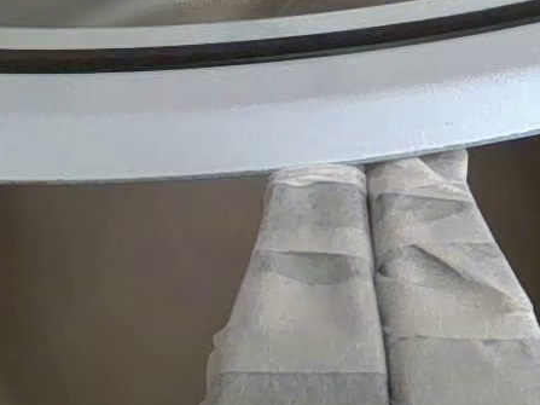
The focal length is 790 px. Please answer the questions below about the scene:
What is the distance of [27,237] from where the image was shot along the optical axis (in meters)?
0.336

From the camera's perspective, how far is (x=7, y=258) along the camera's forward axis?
1.087 ft

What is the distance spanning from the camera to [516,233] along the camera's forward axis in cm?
34.6

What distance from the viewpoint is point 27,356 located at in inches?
12.34

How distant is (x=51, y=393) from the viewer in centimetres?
30.8

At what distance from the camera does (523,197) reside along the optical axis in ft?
1.168

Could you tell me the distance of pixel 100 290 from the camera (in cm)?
33.7

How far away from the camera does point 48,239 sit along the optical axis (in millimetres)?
340
